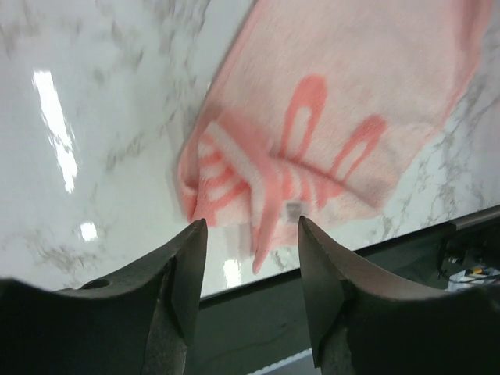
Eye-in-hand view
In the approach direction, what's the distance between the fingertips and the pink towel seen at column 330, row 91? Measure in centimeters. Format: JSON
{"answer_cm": 16.3}
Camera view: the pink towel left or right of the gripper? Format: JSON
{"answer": "right"}
